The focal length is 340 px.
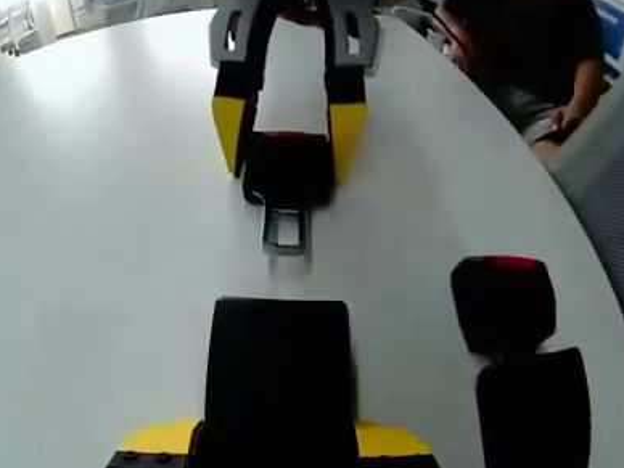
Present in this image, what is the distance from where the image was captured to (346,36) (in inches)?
6.74

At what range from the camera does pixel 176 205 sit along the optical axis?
18.5cm

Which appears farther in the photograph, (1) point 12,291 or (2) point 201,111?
(2) point 201,111

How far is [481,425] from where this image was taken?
11.7 cm

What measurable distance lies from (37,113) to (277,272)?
334 millimetres

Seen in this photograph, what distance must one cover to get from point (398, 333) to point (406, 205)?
0.279 ft

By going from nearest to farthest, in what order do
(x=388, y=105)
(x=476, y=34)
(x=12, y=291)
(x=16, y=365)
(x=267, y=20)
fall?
1. (x=16, y=365)
2. (x=12, y=291)
3. (x=267, y=20)
4. (x=388, y=105)
5. (x=476, y=34)

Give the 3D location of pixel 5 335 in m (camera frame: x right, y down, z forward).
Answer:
(-0.159, 0.051, 0.118)

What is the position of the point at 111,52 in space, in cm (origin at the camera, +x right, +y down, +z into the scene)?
(-28.0, -27.5, 38.1)

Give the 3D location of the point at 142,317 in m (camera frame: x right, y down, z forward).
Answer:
(-0.078, 0.038, 0.139)

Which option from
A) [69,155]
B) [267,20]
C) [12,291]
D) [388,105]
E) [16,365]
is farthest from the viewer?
[388,105]

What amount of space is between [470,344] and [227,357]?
4.45 inches

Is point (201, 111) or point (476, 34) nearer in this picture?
point (201, 111)

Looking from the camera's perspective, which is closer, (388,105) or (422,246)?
(422,246)

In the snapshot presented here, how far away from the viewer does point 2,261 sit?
5.73 inches

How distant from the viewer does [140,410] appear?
111 mm

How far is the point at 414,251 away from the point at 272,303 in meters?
0.095

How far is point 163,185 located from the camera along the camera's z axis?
195 millimetres

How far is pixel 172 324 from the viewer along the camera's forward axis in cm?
13.9

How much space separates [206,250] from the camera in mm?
167

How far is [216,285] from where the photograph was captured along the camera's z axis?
0.506 ft

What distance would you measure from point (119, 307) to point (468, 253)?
18.9cm

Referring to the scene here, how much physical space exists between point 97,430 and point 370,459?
0.110m
